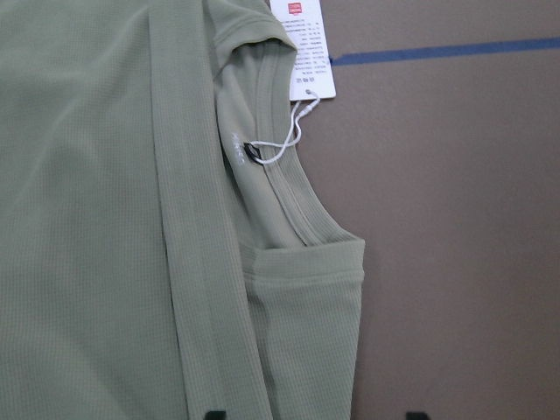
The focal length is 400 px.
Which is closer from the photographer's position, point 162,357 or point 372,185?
point 162,357

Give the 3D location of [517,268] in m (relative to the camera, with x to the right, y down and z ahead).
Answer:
(0.151, 0.038, 0.258)

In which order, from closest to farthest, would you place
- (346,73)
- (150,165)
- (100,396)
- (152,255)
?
(100,396) → (152,255) → (150,165) → (346,73)

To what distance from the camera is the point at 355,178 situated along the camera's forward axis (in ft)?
0.919

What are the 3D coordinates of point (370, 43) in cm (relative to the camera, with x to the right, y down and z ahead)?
(7.0, -13.0, 31.8)

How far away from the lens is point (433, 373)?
9.37 inches

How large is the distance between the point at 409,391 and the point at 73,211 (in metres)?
0.238

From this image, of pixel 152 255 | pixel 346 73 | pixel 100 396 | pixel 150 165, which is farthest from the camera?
pixel 346 73

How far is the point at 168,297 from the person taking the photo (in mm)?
250

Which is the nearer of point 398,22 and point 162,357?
point 162,357

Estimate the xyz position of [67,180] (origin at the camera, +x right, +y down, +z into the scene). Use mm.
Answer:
(-145, -19, 275)

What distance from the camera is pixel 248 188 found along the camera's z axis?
27.0 centimetres

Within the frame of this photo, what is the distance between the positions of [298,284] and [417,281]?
76 millimetres

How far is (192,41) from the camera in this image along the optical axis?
1.030 feet

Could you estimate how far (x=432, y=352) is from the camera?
24.2 cm

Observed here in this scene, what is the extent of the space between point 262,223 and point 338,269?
5.7 centimetres

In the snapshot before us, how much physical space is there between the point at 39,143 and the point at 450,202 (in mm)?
287

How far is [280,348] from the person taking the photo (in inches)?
9.37

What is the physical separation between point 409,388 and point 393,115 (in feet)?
0.604

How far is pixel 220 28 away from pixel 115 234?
178mm

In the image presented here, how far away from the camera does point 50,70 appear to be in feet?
0.995

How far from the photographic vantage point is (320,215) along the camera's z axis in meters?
0.264

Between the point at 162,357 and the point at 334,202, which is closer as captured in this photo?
the point at 162,357
